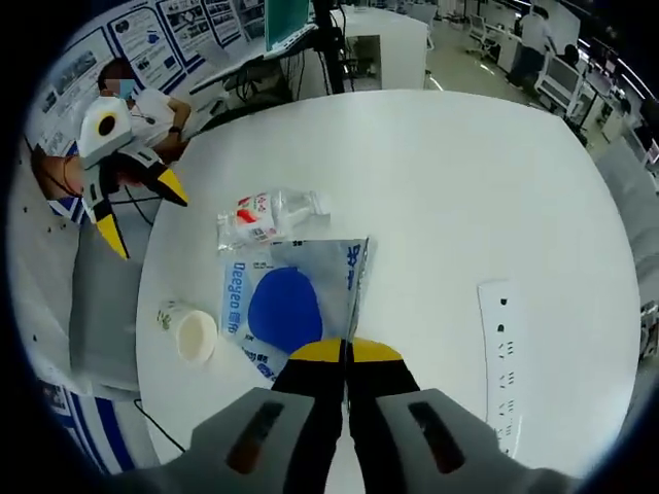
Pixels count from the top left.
From the lens, the surface at (x=239, y=193) is about 328 millimetres away.
Out of the surface at (x=445, y=258) and the surface at (x=262, y=159), the one further from the camera is the surface at (x=262, y=159).
Between the surface at (x=450, y=219) and the surface at (x=222, y=174), the object deeper in the scene is the surface at (x=222, y=174).
Between the surface at (x=317, y=217) and the surface at (x=460, y=372), the one closer to the camera is the surface at (x=460, y=372).
The distance separating the surface at (x=460, y=372) and the surface at (x=239, y=193) is roughly 404 millimetres.
The surface at (x=450, y=219) and the surface at (x=445, y=258) are 57 millimetres apart.
